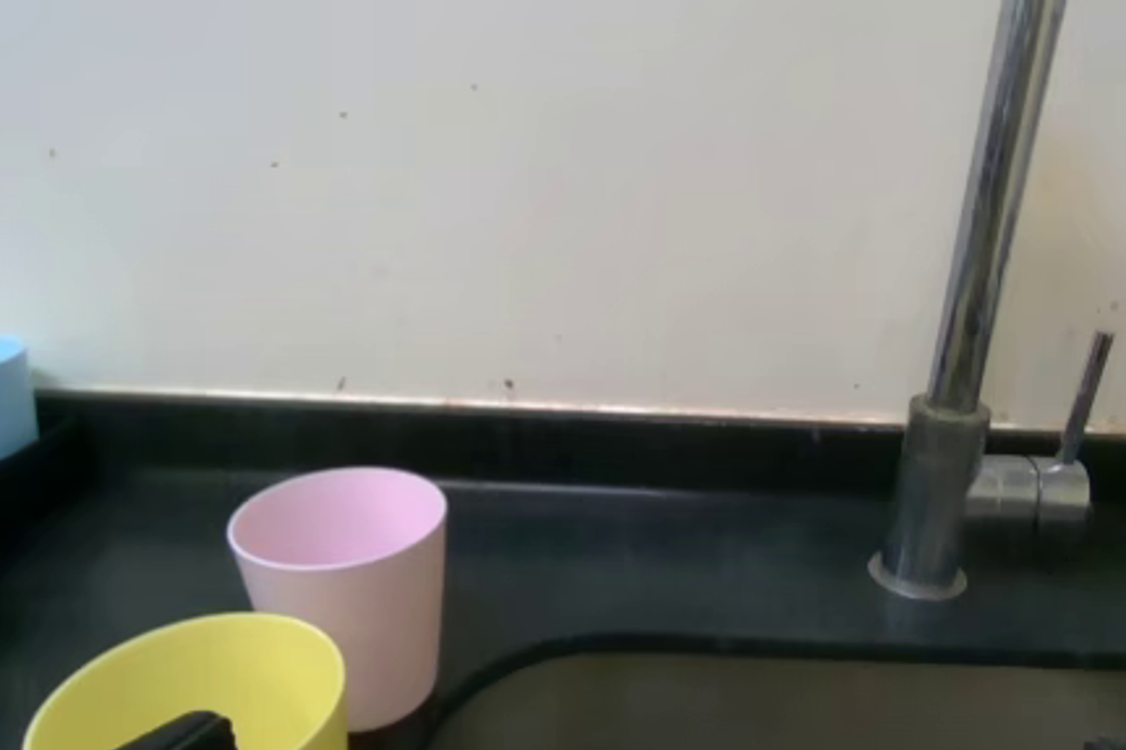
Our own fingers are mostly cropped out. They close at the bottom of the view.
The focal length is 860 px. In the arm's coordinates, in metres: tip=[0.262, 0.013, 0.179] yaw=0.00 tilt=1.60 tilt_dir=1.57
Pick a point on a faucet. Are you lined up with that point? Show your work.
Faucet: pixel (960, 484)
Spot straight below the gripper: below the picture
Offset right in the picture ~ 0.133 m
Offset up in the picture ~ 0.278 m
Picture right, in the arm's axes = (cos(yaw), sin(yaw)) = (cos(0.00), sin(0.00)) = (1.000, 0.000)
Picture up, in the arm's axes = (-sin(yaw), cos(yaw)) = (0.000, 1.000)
Move = offset right * picture right + offset up * picture up = 0.133 * (1.000, 0.000) + 0.278 * (0.000, 1.000) = (0.133, 0.278) m
Target = tip + move = (0.262, 0.013) + (0.133, 0.278) = (0.395, 0.291) m
Distance to move = sqrt(0.133**2 + 0.278**2) = 0.308 m
Lined up (within 0.02 m)? 0.308 >= 0.02, so no
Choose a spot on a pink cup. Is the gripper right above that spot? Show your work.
Pink cup: pixel (338, 534)
Spot straight below the gripper: below the picture
Offset right in the picture ~ -0.133 m
Offset up in the picture ~ 0.219 m
Picture right, in the arm's axes = (cos(yaw), sin(yaw)) = (cos(0.00), sin(0.00)) = (1.000, 0.000)
Picture up, in the arm's axes = (-sin(yaw), cos(yaw)) = (0.000, 1.000)
Move = offset right * picture right + offset up * picture up = -0.133 * (1.000, 0.000) + 0.219 * (0.000, 1.000) = (-0.133, 0.219) m
Target = tip + move = (0.262, 0.013) + (-0.133, 0.219) = (0.129, 0.232) m
Distance to move = sqrt((-0.133)**2 + 0.219**2) = 0.256 m
Lined up (within 0.02 m)? 0.256 >= 0.02, so no
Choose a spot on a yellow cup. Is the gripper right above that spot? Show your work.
Yellow cup: pixel (244, 667)
Spot straight below the gripper: below the picture
Offset right in the picture ~ -0.129 m
Offset up in the picture ~ 0.128 m
Picture right, in the arm's axes = (cos(yaw), sin(yaw)) = (cos(0.00), sin(0.00)) = (1.000, 0.000)
Picture up, in the arm's axes = (-sin(yaw), cos(yaw)) = (0.000, 1.000)
Move = offset right * picture right + offset up * picture up = -0.129 * (1.000, 0.000) + 0.128 * (0.000, 1.000) = (-0.129, 0.128) m
Target = tip + move = (0.262, 0.013) + (-0.129, 0.128) = (0.133, 0.141) m
Distance to move = sqrt((-0.129)**2 + 0.128**2) = 0.182 m
Lined up (within 0.02 m)? 0.182 >= 0.02, so no
